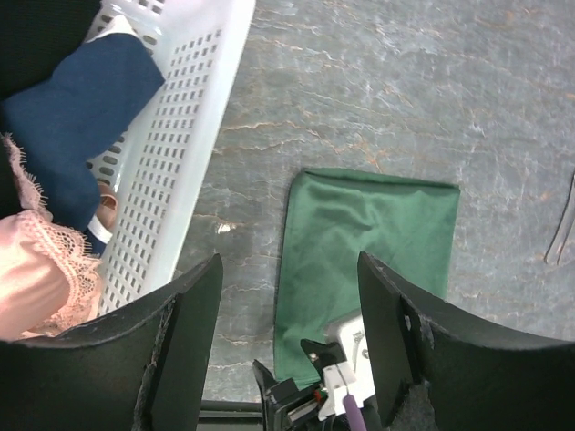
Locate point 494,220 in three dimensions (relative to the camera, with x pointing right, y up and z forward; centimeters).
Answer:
(30.9, -0.8, 52.5)

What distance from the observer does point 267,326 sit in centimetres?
38.2

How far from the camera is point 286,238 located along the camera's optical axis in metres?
0.377

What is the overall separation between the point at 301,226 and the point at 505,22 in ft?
1.346

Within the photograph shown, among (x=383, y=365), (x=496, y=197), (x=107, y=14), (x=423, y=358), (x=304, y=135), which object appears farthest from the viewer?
(x=496, y=197)

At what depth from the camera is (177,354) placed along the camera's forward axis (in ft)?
0.308

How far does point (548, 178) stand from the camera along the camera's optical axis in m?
0.572

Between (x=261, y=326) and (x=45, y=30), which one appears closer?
(x=45, y=30)

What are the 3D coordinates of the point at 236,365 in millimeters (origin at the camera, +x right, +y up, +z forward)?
(-53, -157, 371)

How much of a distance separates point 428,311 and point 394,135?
368 millimetres

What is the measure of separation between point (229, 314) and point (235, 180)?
0.443ft

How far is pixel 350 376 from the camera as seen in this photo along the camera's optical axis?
201mm

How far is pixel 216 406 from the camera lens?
0.367 metres

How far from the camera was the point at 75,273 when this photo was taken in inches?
9.69

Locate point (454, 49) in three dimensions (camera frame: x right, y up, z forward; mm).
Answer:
(212, 211, 448)

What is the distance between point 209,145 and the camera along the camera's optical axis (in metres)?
0.226

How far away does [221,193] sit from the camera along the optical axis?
0.343m

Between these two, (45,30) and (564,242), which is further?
(564,242)

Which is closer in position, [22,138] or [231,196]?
[22,138]

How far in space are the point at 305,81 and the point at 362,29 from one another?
93mm

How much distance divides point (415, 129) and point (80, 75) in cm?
35.6

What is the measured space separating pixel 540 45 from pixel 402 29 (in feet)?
0.890

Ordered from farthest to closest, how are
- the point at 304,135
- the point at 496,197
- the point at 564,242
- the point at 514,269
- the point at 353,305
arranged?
1. the point at 564,242
2. the point at 514,269
3. the point at 496,197
4. the point at 353,305
5. the point at 304,135
